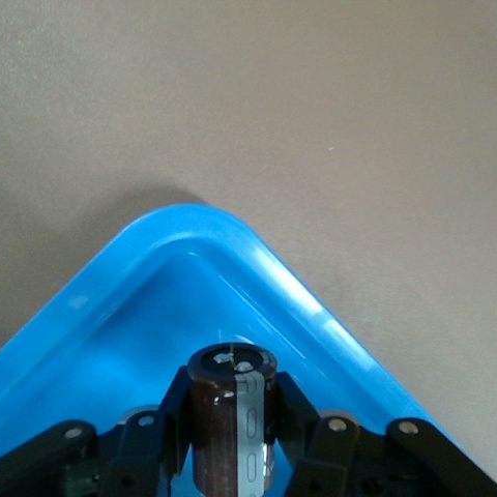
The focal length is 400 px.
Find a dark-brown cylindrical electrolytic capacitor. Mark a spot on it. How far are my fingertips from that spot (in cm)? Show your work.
Where the fingertips would meet: pixel (235, 404), depth ≈ 16.4 cm
Dark-brown cylindrical electrolytic capacitor: pixel (233, 380), depth ≈ 13.0 cm
Forward = object depth − fingertip depth = 13.0 − 16.4 = -3.4 cm
Right of the fingertips ≈ 0.1 cm
Down from the fingertips ≈ -2.1 cm
Total distance = √(forward² + right² + down²) = √((-3.4)² + 0.1² + (-2.1)²) = 4.0 cm
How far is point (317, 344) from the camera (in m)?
0.18
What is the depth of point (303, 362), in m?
0.21
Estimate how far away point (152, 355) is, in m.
0.19
